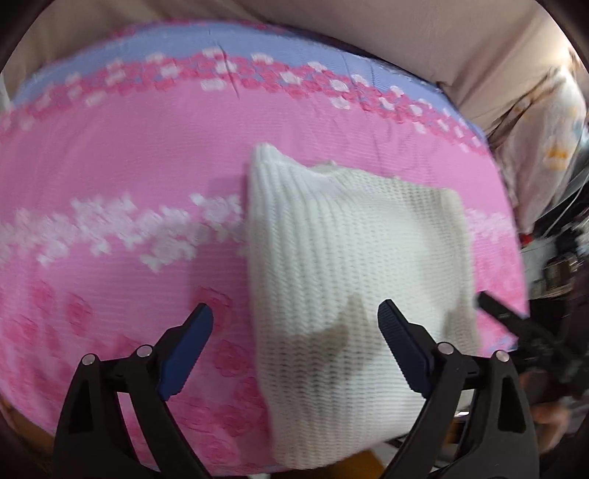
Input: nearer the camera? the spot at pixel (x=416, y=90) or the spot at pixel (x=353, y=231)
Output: The spot at pixel (x=353, y=231)
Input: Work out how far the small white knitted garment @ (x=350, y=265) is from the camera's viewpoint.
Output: Approx. 138 mm
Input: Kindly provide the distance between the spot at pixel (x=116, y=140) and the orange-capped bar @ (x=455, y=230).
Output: No orange-capped bar in view
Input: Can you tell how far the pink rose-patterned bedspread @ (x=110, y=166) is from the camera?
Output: Approx. 175 mm
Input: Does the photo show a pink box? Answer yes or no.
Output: No
